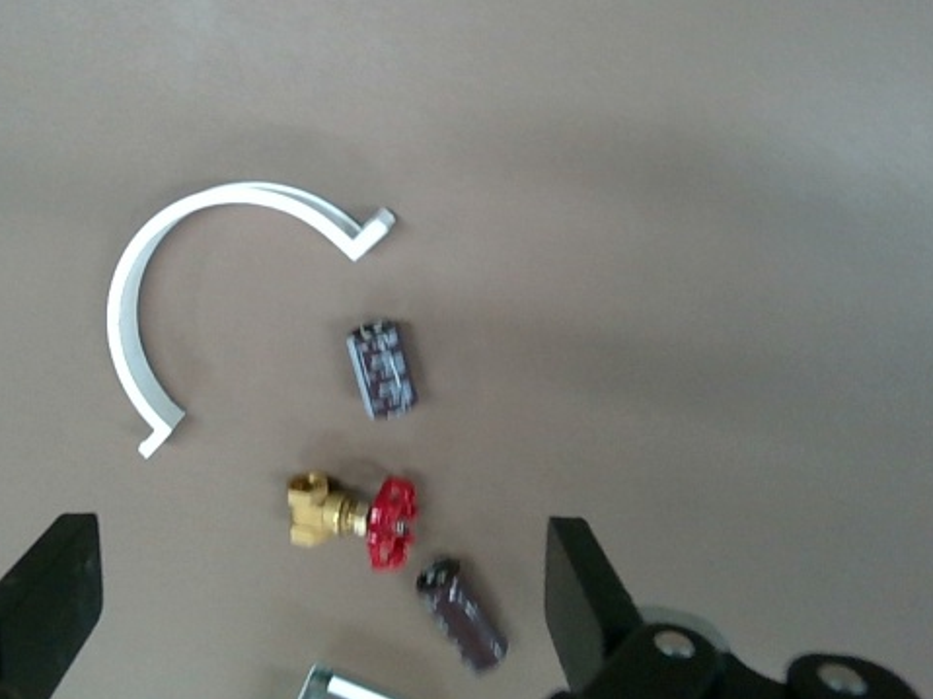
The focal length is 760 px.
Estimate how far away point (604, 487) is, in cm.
43.2
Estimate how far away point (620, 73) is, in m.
0.378
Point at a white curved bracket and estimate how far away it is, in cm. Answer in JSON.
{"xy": [353, 236], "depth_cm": 39.8}
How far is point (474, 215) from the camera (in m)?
0.404
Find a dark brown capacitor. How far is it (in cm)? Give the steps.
Location: (445, 590)
Edges: (430, 566), (492, 667)
Size in pixels = √((492 − 430)² + (667 − 566)²) = 119 px
Actual size ≈ 6.7 cm
Distance from the camera = focal length × actual size ÷ size in pixels = 760 × 6.7 ÷ 119 = 42.8 cm
